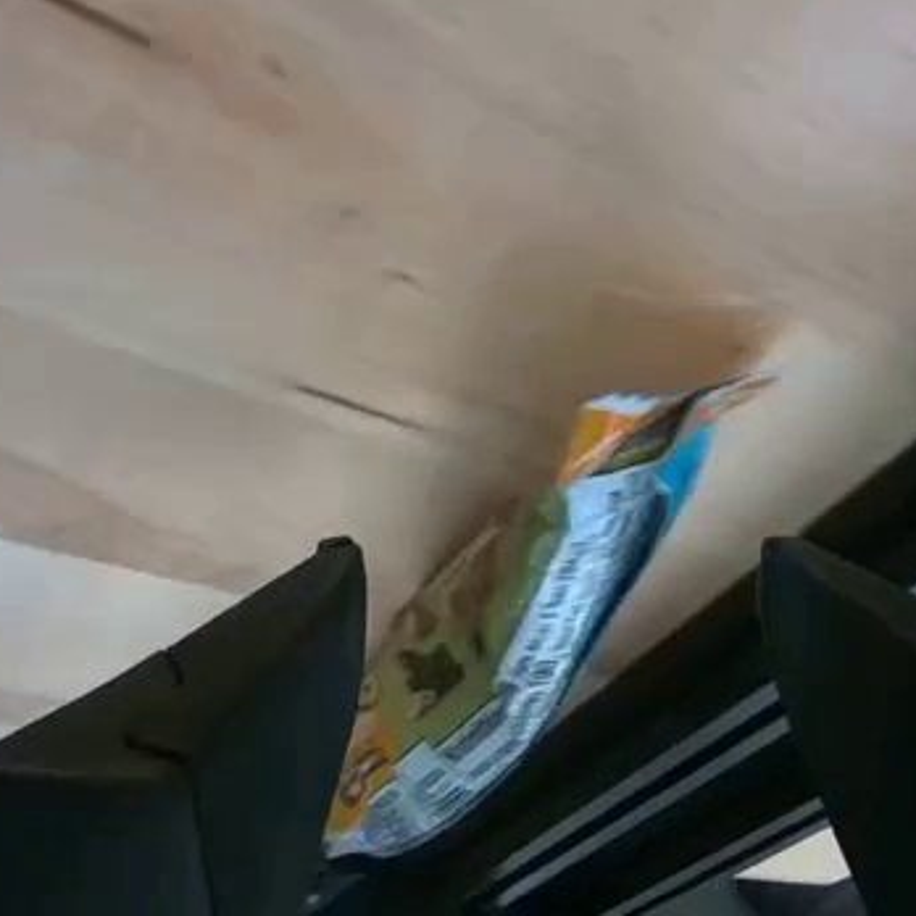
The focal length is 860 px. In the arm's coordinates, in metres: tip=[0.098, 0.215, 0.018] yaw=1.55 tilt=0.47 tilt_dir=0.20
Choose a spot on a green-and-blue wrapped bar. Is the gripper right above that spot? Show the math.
Green-and-blue wrapped bar: at (522, 614)
Spot straight below the gripper: (579, 555)
Gap right in the picture ~ -0.008 m
Gap up in the picture ~ -0.012 m
Picture right, in the arm's axes = (cos(yaw), sin(yaw)) = (cos(1.55), sin(1.55)) = (0.021, 1.000)
Picture up, in the arm's axes = (-sin(yaw), cos(yaw)) = (-1.000, 0.021)
Move = gap right * picture right + gap up * picture up = -0.008 * (0.021, 1.000) + (-0.012) * (-1.000, 0.021) = (0.012, -0.008) m
Target = tip + move = (0.098, 0.215) + (0.012, -0.008) = (0.110, 0.207) m
Length of the move = sqrt(0.012**2 + (-0.008)**2) = 0.014 m
Lined up (within 0.02 m)? 0.014 < 0.02, so yes
